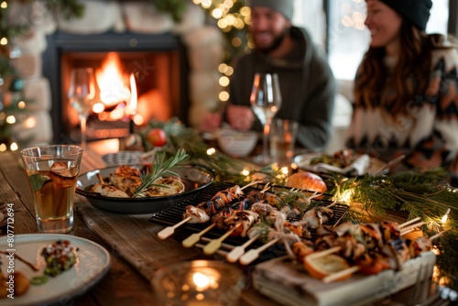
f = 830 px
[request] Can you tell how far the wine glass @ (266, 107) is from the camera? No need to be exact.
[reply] Roughly 1.9 m from the viewpoint.
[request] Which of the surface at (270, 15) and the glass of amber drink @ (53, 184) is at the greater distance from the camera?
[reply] The surface at (270, 15) is more distant.
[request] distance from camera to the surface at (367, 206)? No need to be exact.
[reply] Around 1.4 m.
